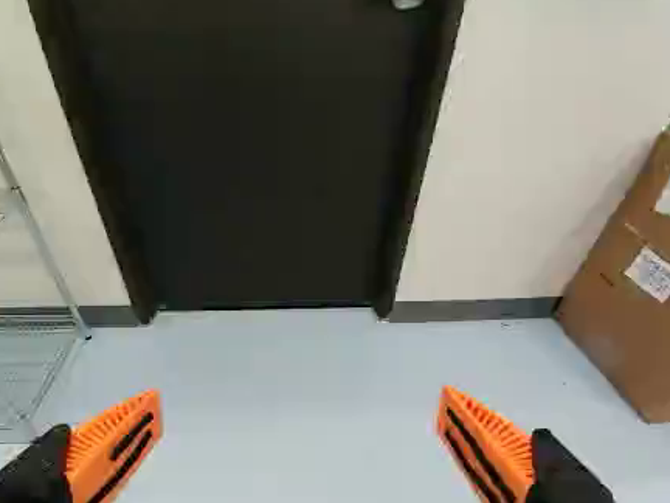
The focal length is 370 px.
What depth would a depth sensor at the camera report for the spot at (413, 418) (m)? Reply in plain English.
1.10 m from the camera.

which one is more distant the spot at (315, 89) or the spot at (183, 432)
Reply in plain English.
Looks like the spot at (315, 89).

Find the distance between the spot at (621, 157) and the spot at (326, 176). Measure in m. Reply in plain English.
I get 0.88 m.

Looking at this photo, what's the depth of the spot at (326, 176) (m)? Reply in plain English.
It's 1.28 m away.

